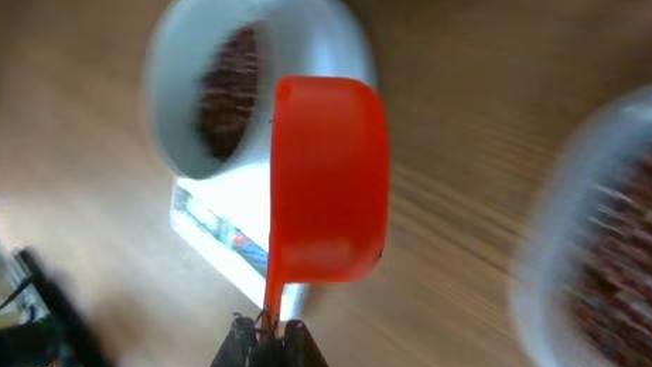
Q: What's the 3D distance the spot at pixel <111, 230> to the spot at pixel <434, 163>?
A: 399 mm.
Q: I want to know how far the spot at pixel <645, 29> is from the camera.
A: 217 mm.
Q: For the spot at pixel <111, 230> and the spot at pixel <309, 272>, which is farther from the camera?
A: The spot at pixel <111, 230>.
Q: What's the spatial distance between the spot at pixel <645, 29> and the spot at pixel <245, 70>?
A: 212 mm.
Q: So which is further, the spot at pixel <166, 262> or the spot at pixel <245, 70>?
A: The spot at pixel <166, 262>.
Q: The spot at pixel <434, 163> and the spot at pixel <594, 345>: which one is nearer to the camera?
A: The spot at pixel <594, 345>.
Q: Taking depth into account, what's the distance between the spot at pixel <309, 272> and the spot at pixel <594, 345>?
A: 131 mm.
